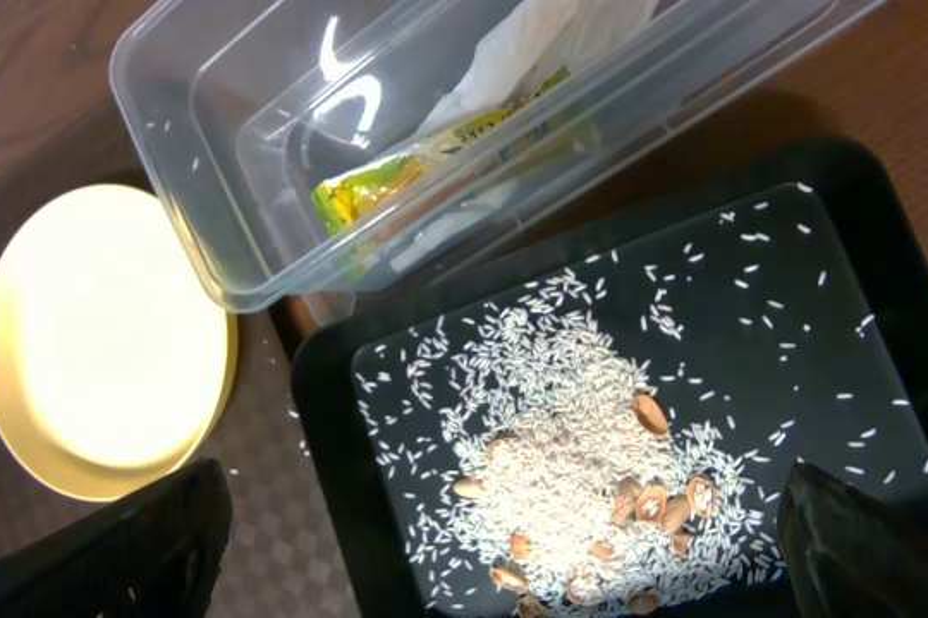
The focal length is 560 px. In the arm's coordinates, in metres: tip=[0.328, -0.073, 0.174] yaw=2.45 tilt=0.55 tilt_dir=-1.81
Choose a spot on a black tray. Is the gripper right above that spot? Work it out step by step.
Black tray: at (832, 165)
Going straight down, the gripper lands at: (593, 400)
Offset right in the picture ~ 0.098 m
Offset up in the picture ~ 0.101 m
Picture right, in the arm's axes = (cos(yaw), sin(yaw)) = (cos(2.45), sin(2.45)) = (-0.770, 0.638)
Picture up, in the arm's axes = (-sin(yaw), cos(yaw)) = (-0.638, -0.770)
Move = offset right * picture right + offset up * picture up = 0.098 * (-0.770, 0.638) + 0.101 * (-0.638, -0.770) = (-0.140, -0.015) m
New position = tip + move = (0.328, -0.073) + (-0.140, -0.015) = (0.188, -0.088) m
Length of the move = sqrt((-0.140)**2 + (-0.015)**2) = 0.141 m
Lined up (within 0.02 m)? 0.141 >= 0.02, so no
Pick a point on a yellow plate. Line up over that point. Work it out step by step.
Yellow plate: at (107, 333)
Going straight down, the gripper lands at: (593, 400)
Offset right in the picture ~ -0.300 m
Offset up in the picture ~ 0.030 m
Picture right, in the arm's axes = (cos(yaw), sin(yaw)) = (cos(2.45), sin(2.45)) = (-0.770, 0.638)
Picture up, in the arm's axes = (-sin(yaw), cos(yaw)) = (-0.638, -0.770)
Move = offset right * picture right + offset up * picture up = -0.300 * (-0.770, 0.638) + 0.030 * (-0.638, -0.770) = (0.212, -0.214) m
New position = tip + move = (0.328, -0.073) + (0.212, -0.214) = (0.540, -0.287) m
Length of the move = sqrt(0.212**2 + (-0.214)**2) = 0.301 m
Lined up before moving (within 0.02 m)? 0.301 >= 0.02, so no
